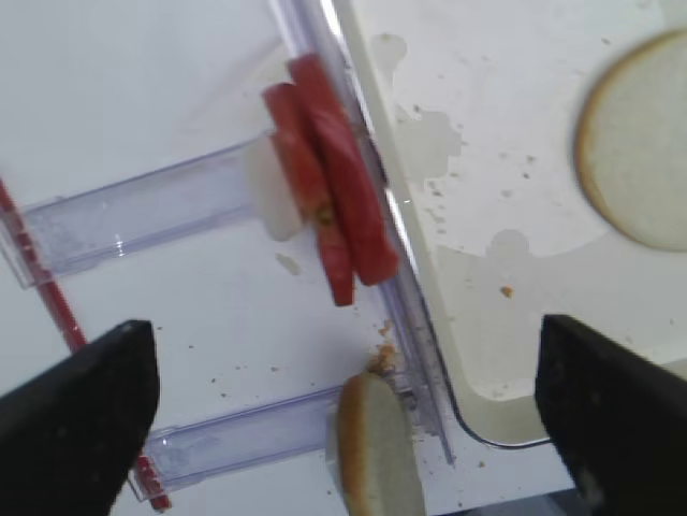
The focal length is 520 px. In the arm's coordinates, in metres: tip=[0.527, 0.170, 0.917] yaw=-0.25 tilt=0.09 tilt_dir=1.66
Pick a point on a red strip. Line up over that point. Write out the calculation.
Red strip: at (48, 289)
Spot straight below the gripper: (352, 247)
Gap right in the image ~ -0.156 m
Gap up in the image ~ -0.043 m
Image right, in the arm's axes = (cos(yaw), sin(yaw)) = (cos(-0.25), sin(-0.25)) = (0.969, -0.247)
Image up, in the arm's axes = (-sin(yaw), cos(yaw)) = (0.247, 0.969)
Move = gap right * image right + gap up * image up = -0.156 * (0.969, -0.247) + (-0.043) * (0.247, 0.969) = (-0.162, -0.003) m
Target = tip + move = (0.527, 0.170) + (-0.162, -0.003) = (0.365, 0.167) m
Distance to move = sqrt((-0.162)**2 + (-0.003)**2) = 0.162 m
Lined up before the move (within 0.02 m)? 0.162 >= 0.02, so no
